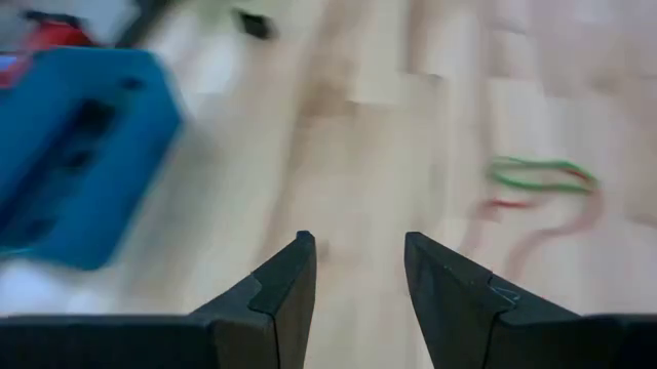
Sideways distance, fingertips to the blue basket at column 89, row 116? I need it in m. Left 0.252 m
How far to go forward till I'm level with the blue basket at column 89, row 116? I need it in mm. Approx. 235 mm
